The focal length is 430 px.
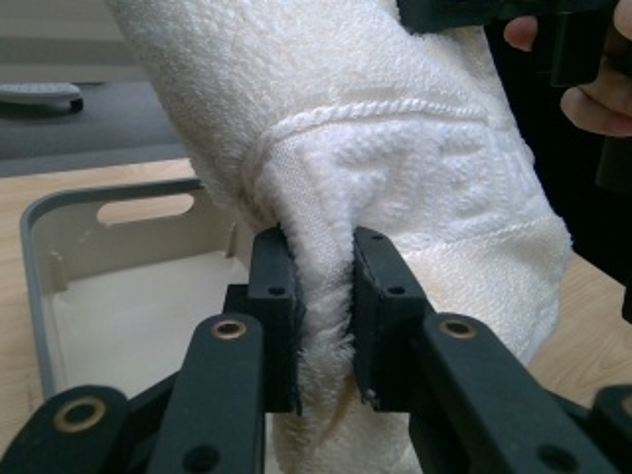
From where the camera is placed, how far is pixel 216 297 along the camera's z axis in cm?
38.3

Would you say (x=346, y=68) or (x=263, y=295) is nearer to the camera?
(x=263, y=295)

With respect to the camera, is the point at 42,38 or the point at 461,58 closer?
the point at 461,58

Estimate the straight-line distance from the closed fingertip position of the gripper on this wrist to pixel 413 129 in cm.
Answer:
5.0

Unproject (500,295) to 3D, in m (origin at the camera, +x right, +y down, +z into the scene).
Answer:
(0.057, 0.018, 0.138)

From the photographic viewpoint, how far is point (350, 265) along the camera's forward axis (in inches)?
3.77

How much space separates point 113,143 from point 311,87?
172.6 cm

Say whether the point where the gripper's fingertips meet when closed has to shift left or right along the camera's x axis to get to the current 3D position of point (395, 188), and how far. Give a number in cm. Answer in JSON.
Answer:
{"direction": "right", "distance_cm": 2.4}

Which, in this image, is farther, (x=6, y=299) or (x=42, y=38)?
(x=42, y=38)

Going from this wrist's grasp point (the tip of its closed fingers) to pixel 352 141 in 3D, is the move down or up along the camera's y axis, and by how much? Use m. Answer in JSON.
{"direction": "up", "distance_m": 0.031}

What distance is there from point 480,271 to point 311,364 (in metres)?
0.071

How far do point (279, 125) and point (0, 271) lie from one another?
14.45 inches

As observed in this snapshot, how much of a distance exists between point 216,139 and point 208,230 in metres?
0.315

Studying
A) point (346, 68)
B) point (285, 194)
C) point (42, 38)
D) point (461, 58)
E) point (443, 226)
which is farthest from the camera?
point (42, 38)

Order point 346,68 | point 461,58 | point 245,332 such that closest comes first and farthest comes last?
point 245,332
point 346,68
point 461,58

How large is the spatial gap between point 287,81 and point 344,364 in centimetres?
6.6

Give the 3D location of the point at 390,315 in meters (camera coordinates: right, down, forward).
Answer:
(0.013, 0.014, 0.078)

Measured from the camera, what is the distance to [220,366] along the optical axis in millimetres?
61

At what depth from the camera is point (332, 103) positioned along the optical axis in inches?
4.20

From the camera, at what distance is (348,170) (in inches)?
4.17

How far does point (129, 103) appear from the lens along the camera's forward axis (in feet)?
6.194

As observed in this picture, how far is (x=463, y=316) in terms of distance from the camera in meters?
0.076

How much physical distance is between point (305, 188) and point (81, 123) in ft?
6.194

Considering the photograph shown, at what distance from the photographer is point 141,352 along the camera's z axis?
0.321 metres

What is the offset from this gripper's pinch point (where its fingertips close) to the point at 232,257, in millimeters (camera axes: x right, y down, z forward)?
(-84, 13, 312)

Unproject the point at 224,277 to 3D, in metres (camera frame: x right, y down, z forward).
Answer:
(-0.088, 0.039, 0.404)

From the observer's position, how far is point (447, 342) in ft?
0.226
